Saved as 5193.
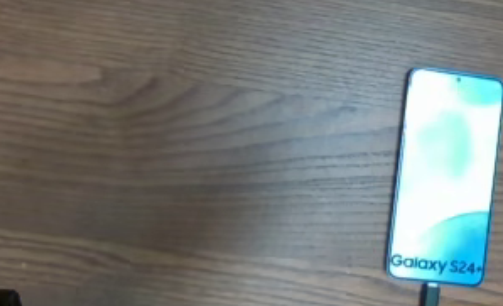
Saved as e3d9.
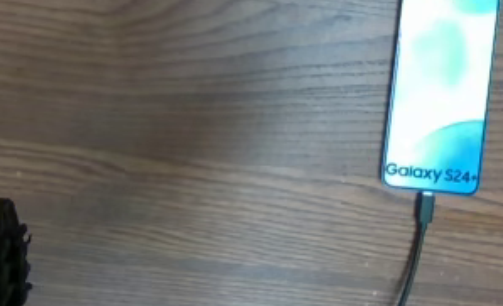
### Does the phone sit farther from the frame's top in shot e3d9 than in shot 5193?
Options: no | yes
no

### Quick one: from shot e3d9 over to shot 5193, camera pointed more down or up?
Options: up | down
up

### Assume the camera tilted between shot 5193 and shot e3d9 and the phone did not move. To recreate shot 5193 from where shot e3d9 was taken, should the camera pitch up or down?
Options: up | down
up

